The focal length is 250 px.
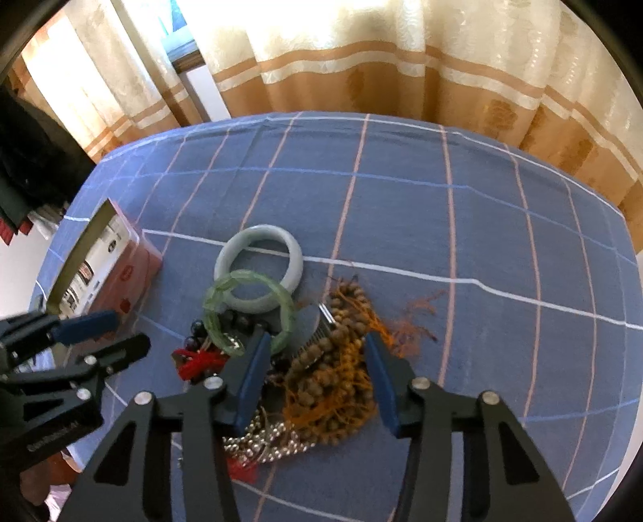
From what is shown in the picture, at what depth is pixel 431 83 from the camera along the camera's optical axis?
15.65 inches

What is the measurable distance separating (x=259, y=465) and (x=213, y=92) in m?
0.95

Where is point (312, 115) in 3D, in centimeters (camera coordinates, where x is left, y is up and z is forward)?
(0.2, 19.6, 26.0)

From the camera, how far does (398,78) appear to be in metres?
0.42

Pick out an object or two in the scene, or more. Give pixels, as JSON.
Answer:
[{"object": "open pink tin box", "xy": [100, 268]}, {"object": "green bangle", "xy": [250, 311]}, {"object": "pale jade bangle", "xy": [259, 266]}]

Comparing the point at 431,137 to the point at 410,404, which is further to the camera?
the point at 431,137

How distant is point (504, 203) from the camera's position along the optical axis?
0.17 meters

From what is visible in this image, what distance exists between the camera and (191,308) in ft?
0.62

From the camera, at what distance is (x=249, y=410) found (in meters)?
0.07

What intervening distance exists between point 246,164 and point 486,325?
274 millimetres

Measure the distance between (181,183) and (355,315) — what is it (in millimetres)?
265

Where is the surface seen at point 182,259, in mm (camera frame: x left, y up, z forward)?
(128, 14, 213)

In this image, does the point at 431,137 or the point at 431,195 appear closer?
the point at 431,195

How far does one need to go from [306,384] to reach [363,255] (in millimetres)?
100

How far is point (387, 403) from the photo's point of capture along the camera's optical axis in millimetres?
74

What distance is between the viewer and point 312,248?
190mm

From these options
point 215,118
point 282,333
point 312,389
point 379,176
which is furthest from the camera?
point 215,118

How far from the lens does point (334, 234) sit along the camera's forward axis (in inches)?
7.51
